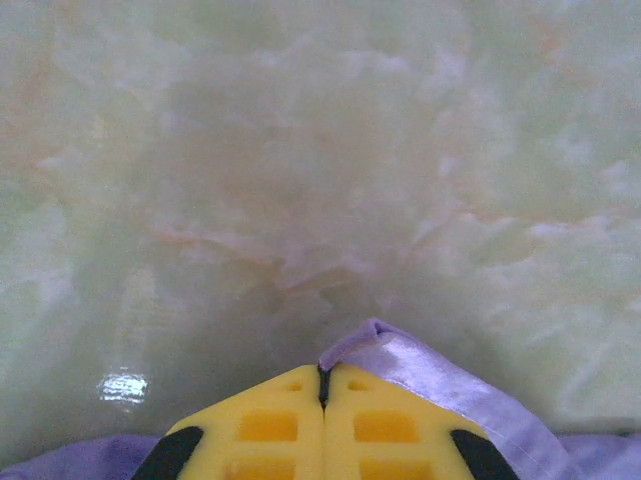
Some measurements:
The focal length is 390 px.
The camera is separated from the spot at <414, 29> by 5 in.
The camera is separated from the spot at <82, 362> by 5 in.
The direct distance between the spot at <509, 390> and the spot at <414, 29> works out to 6 in.
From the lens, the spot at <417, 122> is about 5 in away.
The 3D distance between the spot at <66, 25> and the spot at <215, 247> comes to 3 in.
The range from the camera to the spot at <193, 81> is 4 in.
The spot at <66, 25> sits 4 in from the camera.
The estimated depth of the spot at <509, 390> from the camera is 7 in.
